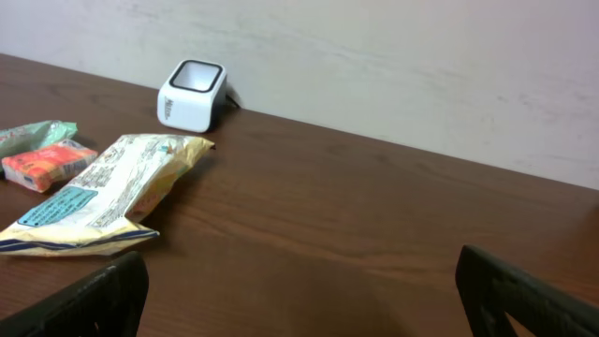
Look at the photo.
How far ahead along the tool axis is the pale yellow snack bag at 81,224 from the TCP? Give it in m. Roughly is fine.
0.13 m
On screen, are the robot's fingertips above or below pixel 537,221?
below
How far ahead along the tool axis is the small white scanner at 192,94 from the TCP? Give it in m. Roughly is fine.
0.41 m
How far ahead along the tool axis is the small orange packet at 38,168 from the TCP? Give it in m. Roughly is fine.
0.21 m
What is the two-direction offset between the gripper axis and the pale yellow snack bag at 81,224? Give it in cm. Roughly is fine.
left by 18 cm, down by 7 cm
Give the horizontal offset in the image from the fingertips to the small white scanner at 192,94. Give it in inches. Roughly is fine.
left by 7 in
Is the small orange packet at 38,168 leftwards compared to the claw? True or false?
true
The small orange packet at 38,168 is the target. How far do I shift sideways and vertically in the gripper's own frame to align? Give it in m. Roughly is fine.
left by 0.27 m, down by 0.06 m
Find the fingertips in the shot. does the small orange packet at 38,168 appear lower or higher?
higher
